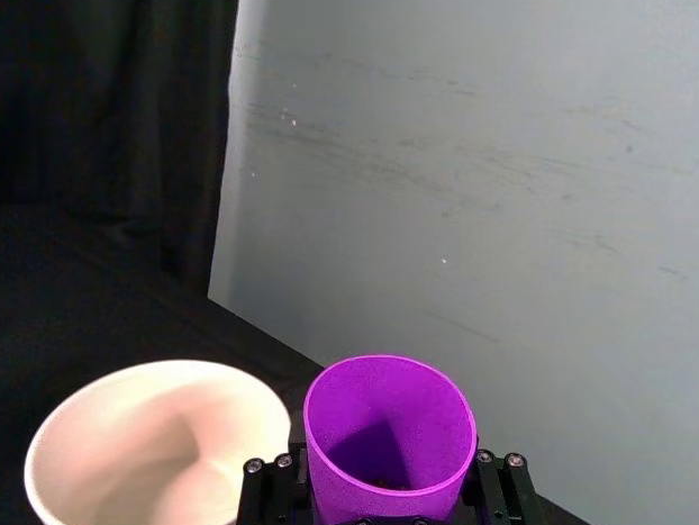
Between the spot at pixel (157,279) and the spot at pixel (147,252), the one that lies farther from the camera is the spot at pixel (147,252).
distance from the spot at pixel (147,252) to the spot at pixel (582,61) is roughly 78 centimetres
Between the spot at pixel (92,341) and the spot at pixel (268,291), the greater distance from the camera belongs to the spot at pixel (268,291).
